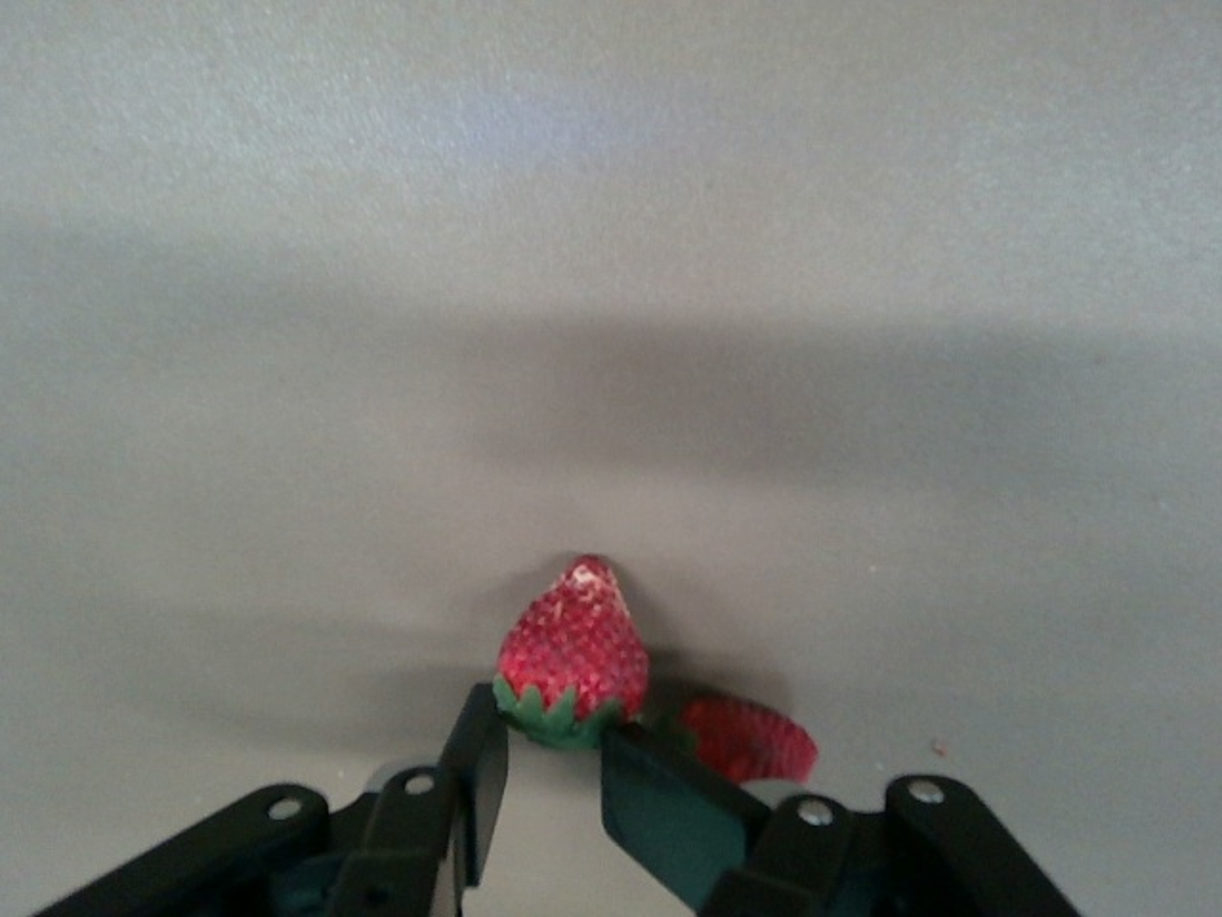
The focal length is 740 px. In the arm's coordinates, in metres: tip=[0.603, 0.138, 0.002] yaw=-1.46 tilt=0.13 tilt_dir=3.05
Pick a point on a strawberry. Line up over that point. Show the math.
Strawberry: at (569, 679)
Where the gripper would land: (569, 711)
Offset right in the image ≈ 0.003 m
Offset up in the image ≈ 0.023 m
Image right, in the arm's axes = (cos(yaw), sin(yaw)) = (cos(-1.46), sin(-1.46)) = (0.111, -0.994)
Image up, in the arm's axes = (-sin(yaw), cos(yaw)) = (0.994, 0.111)
Move = offset right · image right + offset up · image up = 0.003 · (0.111, -0.994) + 0.023 · (0.994, 0.111) = (0.023, 0.000) m
Target = tip + move = (0.603, 0.138) + (0.023, 0.000) = (0.626, 0.138) m
Distance to move = √(0.023² + 0.000²) = 0.023 m
Lined up to begin with (within 0.02 m)? 0.023 ≥ 0.02, so no
